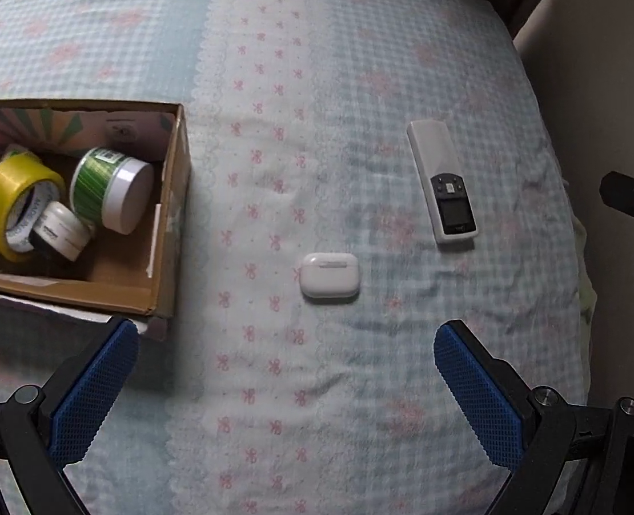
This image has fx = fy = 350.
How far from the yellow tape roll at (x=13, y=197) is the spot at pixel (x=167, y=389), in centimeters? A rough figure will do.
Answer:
22
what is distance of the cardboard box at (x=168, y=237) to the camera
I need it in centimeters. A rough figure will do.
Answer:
24
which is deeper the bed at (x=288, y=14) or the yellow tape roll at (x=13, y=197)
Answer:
bed
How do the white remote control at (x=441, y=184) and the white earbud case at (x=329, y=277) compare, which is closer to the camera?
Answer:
white earbud case
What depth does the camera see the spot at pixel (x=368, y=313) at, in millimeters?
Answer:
355
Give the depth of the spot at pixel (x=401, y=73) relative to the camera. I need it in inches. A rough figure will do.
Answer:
17
